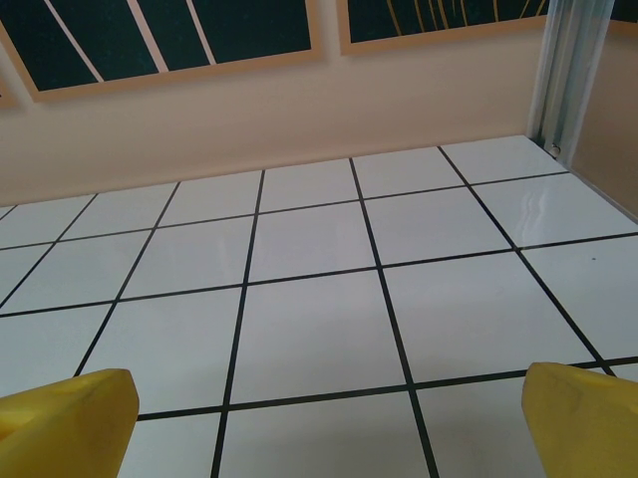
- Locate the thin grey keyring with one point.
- not in frame
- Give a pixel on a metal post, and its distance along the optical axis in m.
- (573, 70), 0.418 metres
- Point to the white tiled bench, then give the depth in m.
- (309, 239), 0.330 metres
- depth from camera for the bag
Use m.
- bag not found
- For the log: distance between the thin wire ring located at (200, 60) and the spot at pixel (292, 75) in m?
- not in frame
